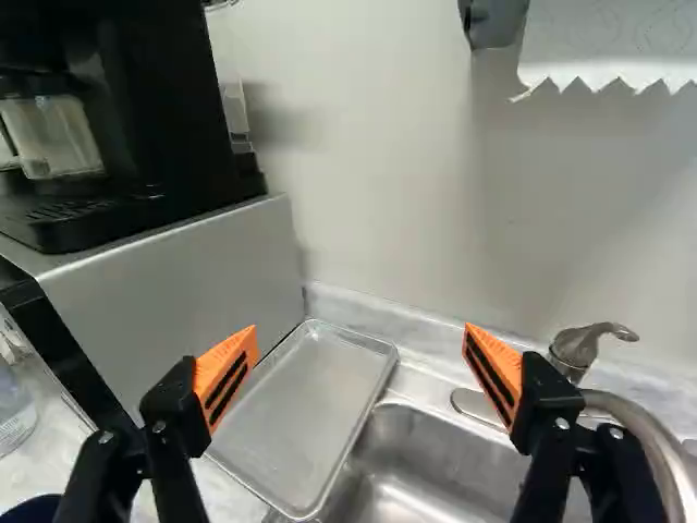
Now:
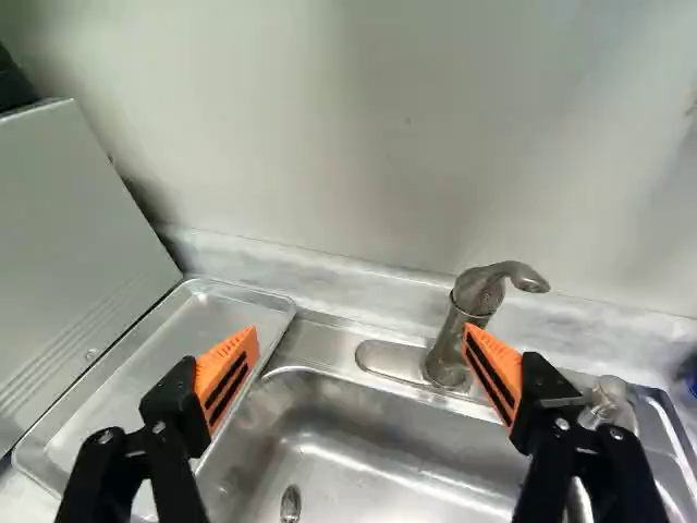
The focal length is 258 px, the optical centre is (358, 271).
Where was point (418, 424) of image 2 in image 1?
[512, 474]
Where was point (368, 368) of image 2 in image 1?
[461, 411]
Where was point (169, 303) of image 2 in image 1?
[292, 338]
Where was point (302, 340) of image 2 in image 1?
[404, 382]
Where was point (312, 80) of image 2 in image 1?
[446, 196]
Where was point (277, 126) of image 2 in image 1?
[413, 220]
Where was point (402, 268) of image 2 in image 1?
[493, 329]
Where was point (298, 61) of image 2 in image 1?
[440, 186]
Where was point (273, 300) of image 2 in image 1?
[377, 344]
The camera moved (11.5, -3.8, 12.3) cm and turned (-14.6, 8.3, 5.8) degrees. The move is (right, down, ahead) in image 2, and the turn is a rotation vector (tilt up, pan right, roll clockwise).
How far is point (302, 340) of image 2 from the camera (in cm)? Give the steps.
Same point in image 1: (404, 382)
Lens distortion: small
With the camera's turn undone = (404, 382) rotated by (14.6, -8.3, -5.8) degrees = (371, 306)
Disparity in x = 371 - 302 = 69 px
Pixels from centre = 371 - 358 = 13 px
Depth = (focal length * move right - pixels from centre * move ahead) / disparity = (258 * 11.5 - 13 * 12.3) / 69 = (2967 - 159.9) / 69 = 2807.1 / 69 = 40.7 cm
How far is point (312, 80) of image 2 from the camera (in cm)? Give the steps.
Same point in image 1: (446, 196)
Lens distortion: small
With the camera's turn undone = (446, 196) rotated by (14.6, -8.3, -5.8) degrees = (402, 114)
Disparity in x = 402 - 312 = 90 px
Pixels from centre = 402 - 358 = 44 px
Depth = (focal length * move right - pixels from centre * move ahead) / disparity = (258 * 11.5 - 44 * 12.3) / 90 = (2967 - 541.2) / 90 = 2425.8 / 90 = 27.0 cm
